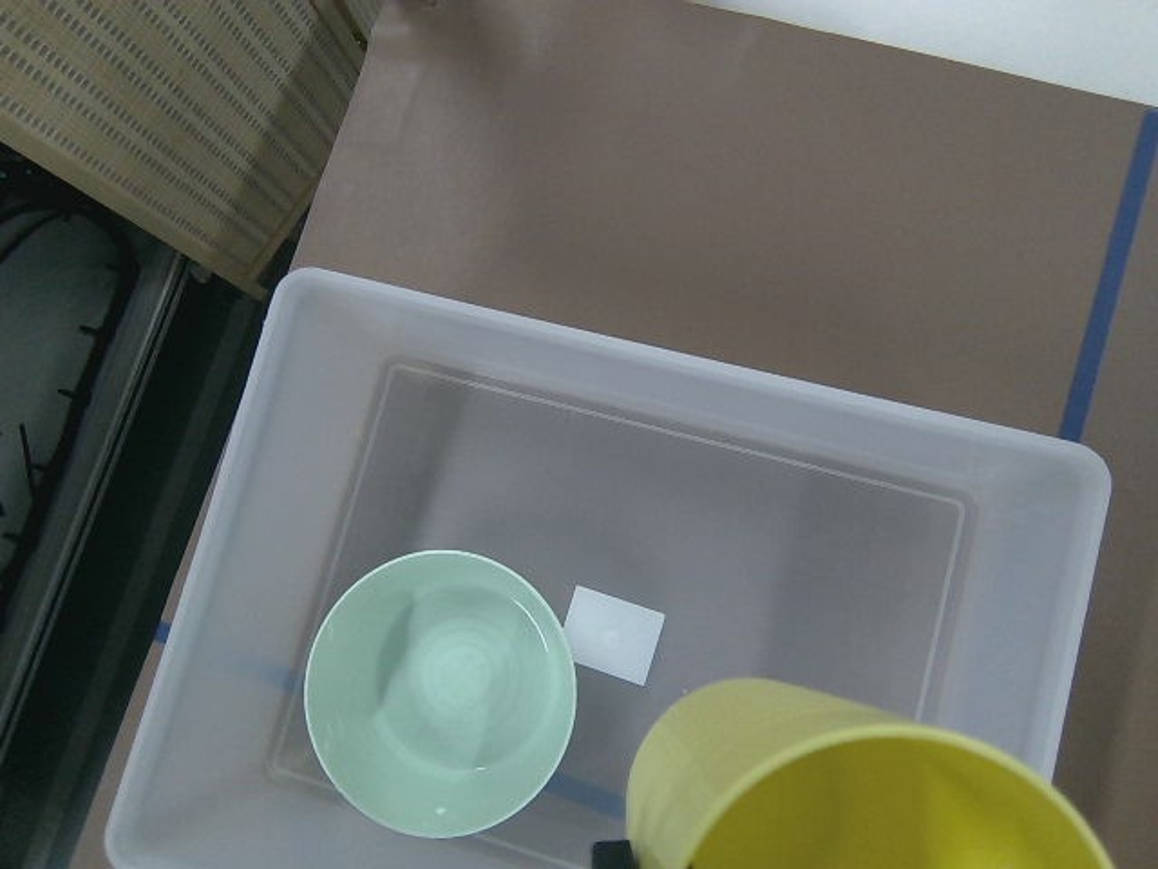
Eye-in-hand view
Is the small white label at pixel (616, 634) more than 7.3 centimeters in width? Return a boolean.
false

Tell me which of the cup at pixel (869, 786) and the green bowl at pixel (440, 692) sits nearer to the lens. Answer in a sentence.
For the cup at pixel (869, 786) versus the green bowl at pixel (440, 692), closer to the camera is the cup.

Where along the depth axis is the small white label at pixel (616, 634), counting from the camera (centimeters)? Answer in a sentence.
The depth of the small white label at pixel (616, 634) is 40 centimeters.

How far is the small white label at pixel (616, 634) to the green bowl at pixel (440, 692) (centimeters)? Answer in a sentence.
The segment joining the small white label at pixel (616, 634) and the green bowl at pixel (440, 692) has a length of 9 centimeters.

